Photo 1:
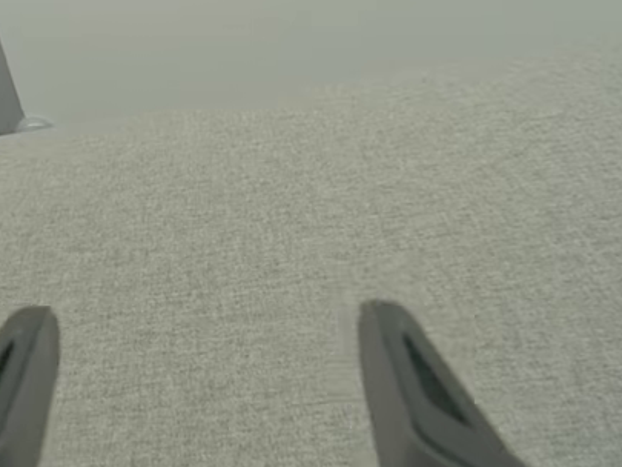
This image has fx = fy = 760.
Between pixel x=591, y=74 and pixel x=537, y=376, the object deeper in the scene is pixel x=591, y=74.
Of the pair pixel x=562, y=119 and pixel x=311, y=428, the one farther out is pixel x=562, y=119.
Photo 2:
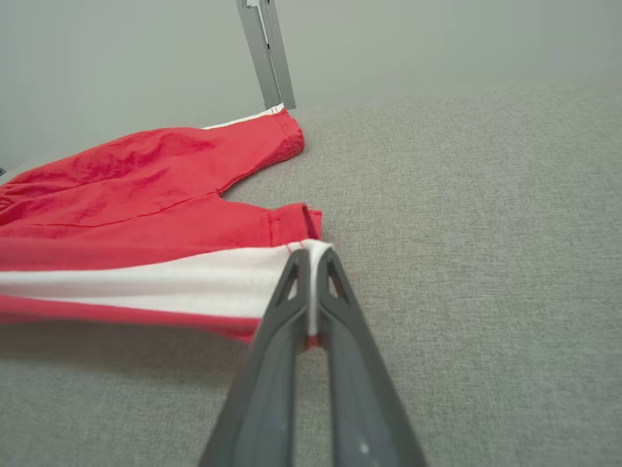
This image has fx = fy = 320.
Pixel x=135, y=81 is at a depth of 29.6 inches.
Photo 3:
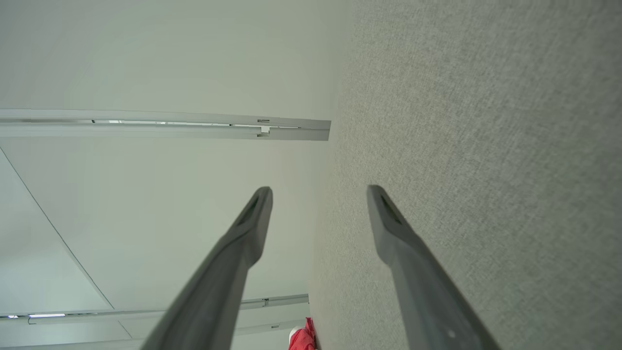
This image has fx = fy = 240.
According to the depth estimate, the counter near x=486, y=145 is 4.9 inches from the camera.
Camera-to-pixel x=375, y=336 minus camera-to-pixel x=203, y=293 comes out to 7.3 inches.
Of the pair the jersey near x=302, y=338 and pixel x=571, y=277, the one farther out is the jersey near x=302, y=338.
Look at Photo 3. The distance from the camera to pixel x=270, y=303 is 52.3 inches.
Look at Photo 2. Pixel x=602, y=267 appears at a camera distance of 6.6 inches.
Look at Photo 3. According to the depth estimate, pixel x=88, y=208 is 30.7 inches from the camera.
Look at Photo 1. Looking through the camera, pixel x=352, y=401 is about 8.3 inches away.
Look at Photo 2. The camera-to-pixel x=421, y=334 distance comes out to 6.4 inches.
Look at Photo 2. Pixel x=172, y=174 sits 11.6 inches from the camera.
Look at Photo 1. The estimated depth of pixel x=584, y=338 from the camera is 8.9 inches.
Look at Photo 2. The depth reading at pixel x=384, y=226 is 8.5 inches.
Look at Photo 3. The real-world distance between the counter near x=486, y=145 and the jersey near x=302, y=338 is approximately 23.0 inches.
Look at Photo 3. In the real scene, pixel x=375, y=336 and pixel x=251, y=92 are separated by 24.6 inches, point to point.
